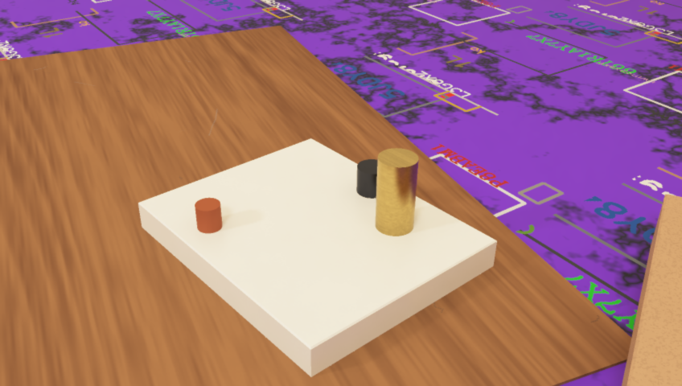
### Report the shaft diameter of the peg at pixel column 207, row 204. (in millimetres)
9 millimeters

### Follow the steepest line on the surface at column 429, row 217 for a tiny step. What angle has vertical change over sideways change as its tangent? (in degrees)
0°

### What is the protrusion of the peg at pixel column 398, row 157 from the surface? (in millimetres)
29 millimeters

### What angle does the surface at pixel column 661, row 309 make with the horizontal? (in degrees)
0°

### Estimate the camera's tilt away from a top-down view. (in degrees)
59°

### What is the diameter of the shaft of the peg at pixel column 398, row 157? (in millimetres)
14 millimeters

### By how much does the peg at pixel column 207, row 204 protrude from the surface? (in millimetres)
10 millimeters

